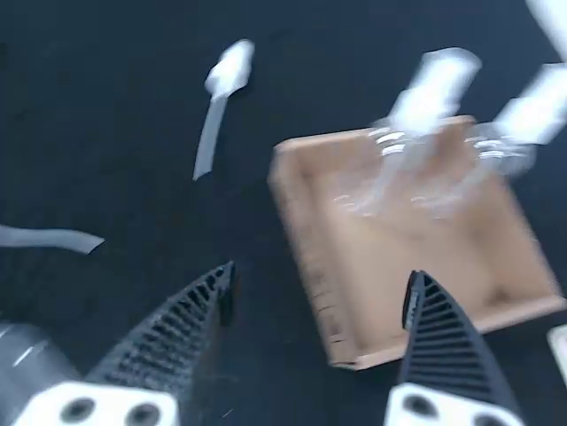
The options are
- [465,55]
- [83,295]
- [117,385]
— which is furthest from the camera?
[465,55]

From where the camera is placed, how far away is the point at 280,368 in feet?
0.868

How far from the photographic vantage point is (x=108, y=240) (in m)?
0.275

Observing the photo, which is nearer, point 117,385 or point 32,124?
point 117,385

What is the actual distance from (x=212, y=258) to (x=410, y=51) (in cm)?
24.4

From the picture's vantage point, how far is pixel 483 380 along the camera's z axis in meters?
0.081

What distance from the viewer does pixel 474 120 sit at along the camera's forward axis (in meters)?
0.340

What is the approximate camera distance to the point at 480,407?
75 mm

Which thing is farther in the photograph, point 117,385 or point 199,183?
point 199,183

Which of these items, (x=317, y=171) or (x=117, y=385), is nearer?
(x=117, y=385)

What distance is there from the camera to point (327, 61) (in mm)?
336

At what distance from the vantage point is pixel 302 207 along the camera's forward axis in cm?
26.7

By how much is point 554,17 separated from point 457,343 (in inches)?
16.84

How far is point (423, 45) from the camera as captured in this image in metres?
0.352

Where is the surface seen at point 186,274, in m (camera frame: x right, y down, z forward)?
(-0.062, 0.044, 0.275)

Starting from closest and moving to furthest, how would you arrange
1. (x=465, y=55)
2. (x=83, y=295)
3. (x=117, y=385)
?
(x=117, y=385)
(x=83, y=295)
(x=465, y=55)

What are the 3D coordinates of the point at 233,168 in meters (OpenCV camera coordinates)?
(-0.033, -0.031, 0.300)

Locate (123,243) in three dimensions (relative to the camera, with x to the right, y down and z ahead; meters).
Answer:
(-0.106, 0.023, 0.276)

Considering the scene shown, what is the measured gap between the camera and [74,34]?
316mm

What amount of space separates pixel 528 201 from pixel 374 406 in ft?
0.665

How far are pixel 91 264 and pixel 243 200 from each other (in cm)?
11.1

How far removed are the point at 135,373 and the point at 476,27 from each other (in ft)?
1.324

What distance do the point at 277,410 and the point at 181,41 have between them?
283mm
